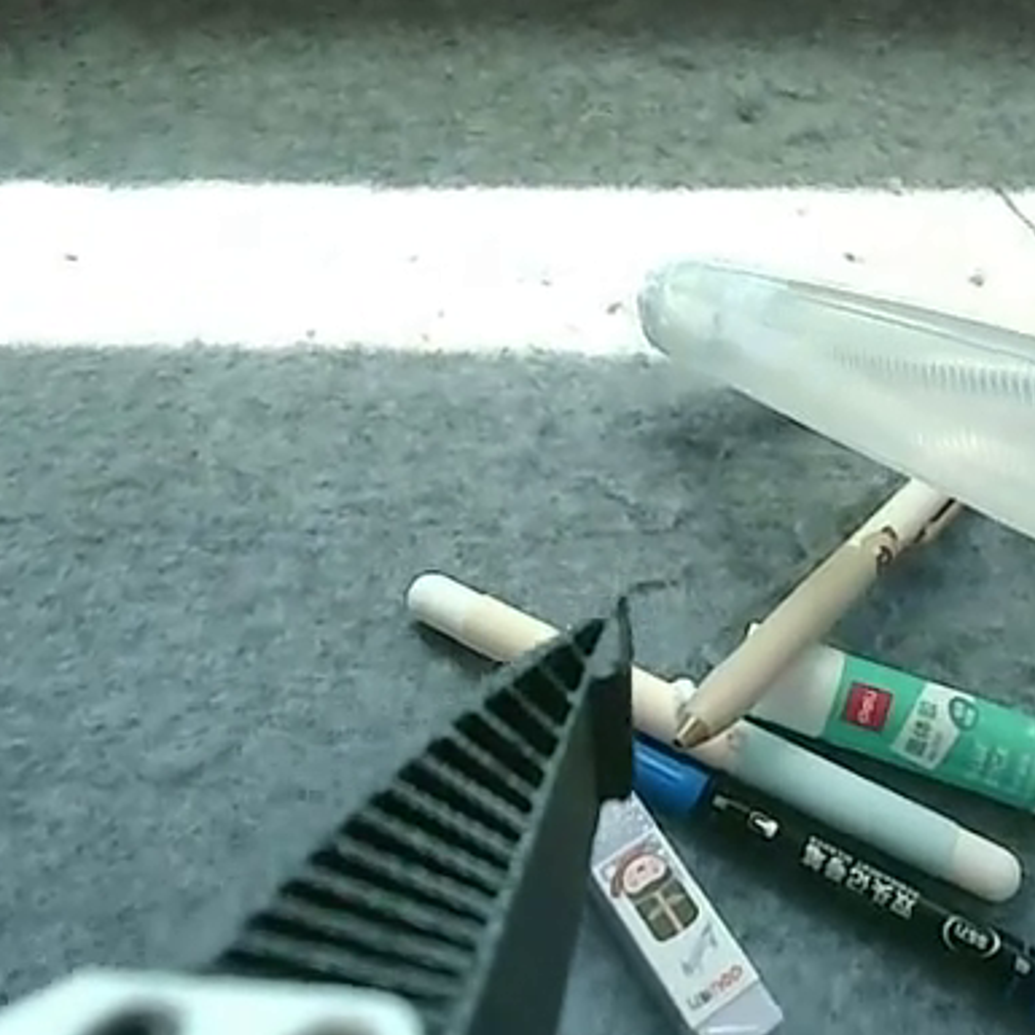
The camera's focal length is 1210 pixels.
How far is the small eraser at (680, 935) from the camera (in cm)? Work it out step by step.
Real size ≈ 1.7 cm
Endpoints: (636, 964), (716, 913)
Size in pixels = √((716 − 636)² + (964 − 913)²) = 95 px
Depth = focal length × real size ÷ size in pixels = 1210 × 1.7 ÷ 95 = 21.7 cm
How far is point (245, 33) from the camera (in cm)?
39.6
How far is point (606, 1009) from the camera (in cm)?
23.1
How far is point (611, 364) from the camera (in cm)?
32.8
